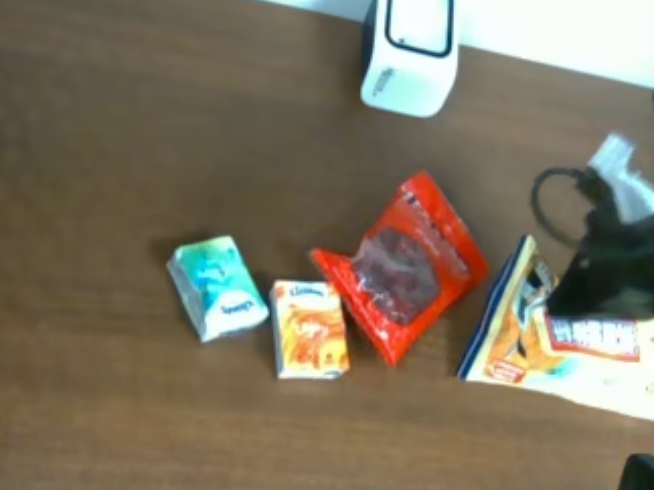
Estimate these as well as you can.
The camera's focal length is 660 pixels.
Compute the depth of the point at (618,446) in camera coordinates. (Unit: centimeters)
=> Approximately 56.2 cm.
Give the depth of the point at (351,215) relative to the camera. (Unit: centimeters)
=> Approximately 60.8 cm.
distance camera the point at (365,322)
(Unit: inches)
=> Approximately 20.6 in.
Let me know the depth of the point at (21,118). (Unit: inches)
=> Approximately 21.9 in.
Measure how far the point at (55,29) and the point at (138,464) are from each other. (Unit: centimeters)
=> Approximately 42.1 cm.
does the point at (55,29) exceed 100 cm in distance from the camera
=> No.
